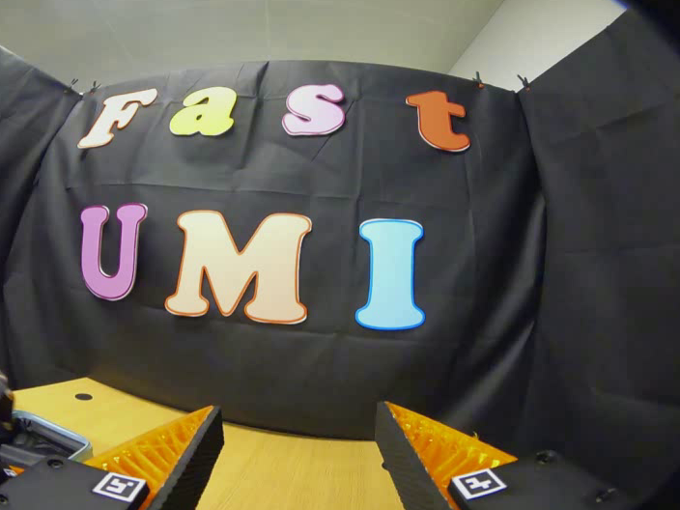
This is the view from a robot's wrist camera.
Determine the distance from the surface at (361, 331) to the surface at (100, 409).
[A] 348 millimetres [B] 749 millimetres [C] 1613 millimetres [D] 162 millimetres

B

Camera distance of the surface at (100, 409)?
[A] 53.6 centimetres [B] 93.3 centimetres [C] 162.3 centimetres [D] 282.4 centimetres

A

